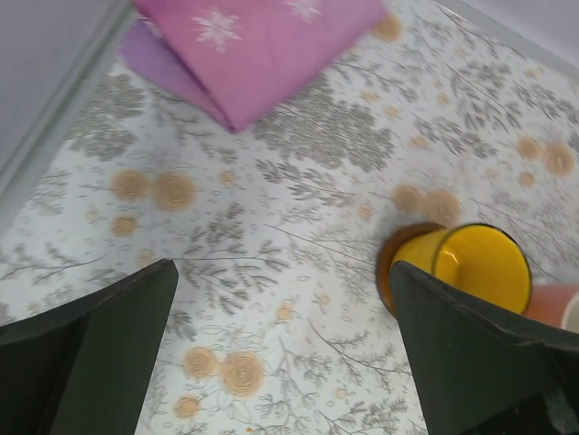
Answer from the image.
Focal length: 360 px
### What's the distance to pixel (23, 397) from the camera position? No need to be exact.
0.06 m.

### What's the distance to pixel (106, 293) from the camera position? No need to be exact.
0.10 m.

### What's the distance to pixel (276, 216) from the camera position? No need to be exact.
0.35 m.

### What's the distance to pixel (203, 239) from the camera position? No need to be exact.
0.34 m.

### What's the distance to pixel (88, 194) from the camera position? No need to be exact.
0.33 m.

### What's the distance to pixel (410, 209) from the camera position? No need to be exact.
0.38 m.

